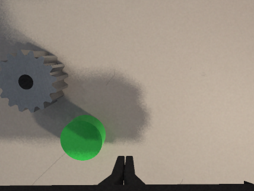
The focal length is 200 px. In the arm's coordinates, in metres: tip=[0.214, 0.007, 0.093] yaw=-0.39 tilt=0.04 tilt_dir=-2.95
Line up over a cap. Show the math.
Cap: at (83, 137)
Going straight down, the gripper lands at: (128, 145)
Offset right in the image ~ -0.035 m
Offset up in the image ~ 0.015 m
Image right, in the arm's axes = (cos(yaw), sin(yaw)) = (cos(-0.39), sin(-0.39)) = (0.925, -0.380)
Image up, in the arm's axes = (-sin(yaw), cos(yaw)) = (0.380, 0.925)
Move = offset right * image right + offset up * image up = -0.035 * (0.925, -0.380) + 0.015 * (0.380, 0.925) = (-0.027, 0.027) m
New position = tip + move = (0.214, 0.007) + (-0.027, 0.027) = (0.187, 0.034) m
Distance to move = sqrt((-0.027)**2 + 0.027**2) = 0.038 m
Already lined up (within 0.02 m)? 0.038 >= 0.02, so no
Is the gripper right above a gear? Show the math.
Gear: at (23, 83)
Going straight down, the gripper lands at: (128, 145)
Offset right in the image ~ -0.079 m
Offset up in the image ~ 0.061 m
Image right, in the arm's axes = (cos(yaw), sin(yaw)) = (cos(-0.39), sin(-0.39)) = (0.925, -0.380)
Image up, in the arm's axes = (-sin(yaw), cos(yaw)) = (0.380, 0.925)
Move = offset right * image right + offset up * image up = -0.079 * (0.925, -0.380) + 0.061 * (0.380, 0.925) = (-0.050, 0.086) m
New position = tip + move = (0.214, 0.007) + (-0.050, 0.086) = (0.164, 0.093) m
Distance to move = sqrt((-0.050)**2 + 0.086**2) = 0.099 m
Lined up (within 0.02 m)? 0.099 >= 0.02, so no
